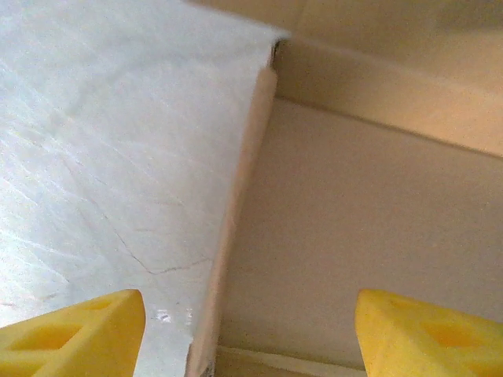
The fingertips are 9.5 centimeters off the table.
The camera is 18.2 centimeters above the table.
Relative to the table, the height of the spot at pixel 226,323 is 0.0 centimeters.
